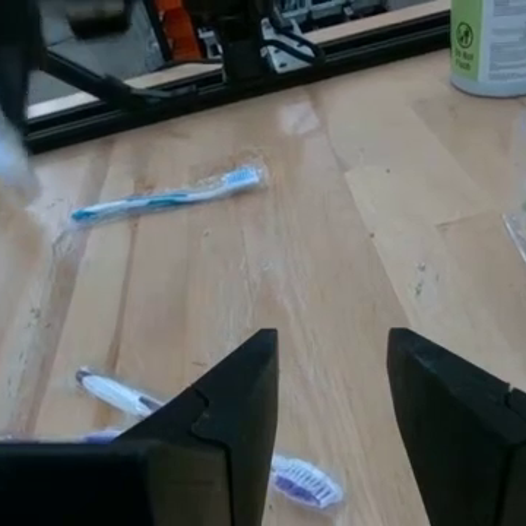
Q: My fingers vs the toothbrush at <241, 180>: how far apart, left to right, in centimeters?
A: Left by 5 cm.
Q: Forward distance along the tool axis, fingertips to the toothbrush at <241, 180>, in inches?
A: 13 in.
